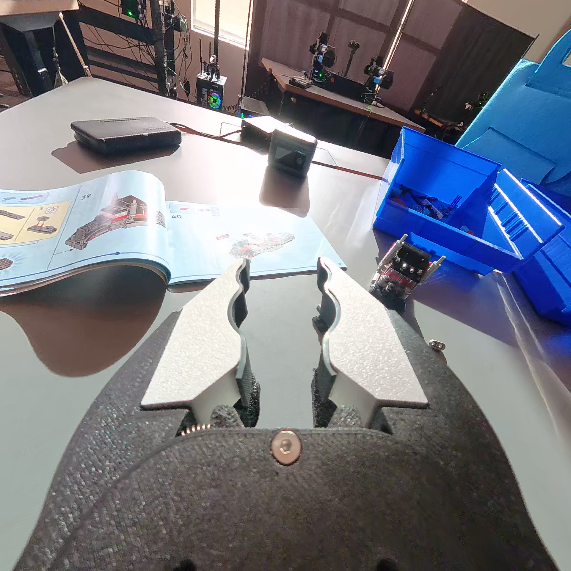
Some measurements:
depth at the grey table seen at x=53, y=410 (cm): 13.2
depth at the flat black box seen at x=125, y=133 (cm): 31.9
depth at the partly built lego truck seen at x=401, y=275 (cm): 23.9
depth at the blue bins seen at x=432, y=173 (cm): 52.3
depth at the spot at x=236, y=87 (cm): 289.3
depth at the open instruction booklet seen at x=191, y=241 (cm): 24.7
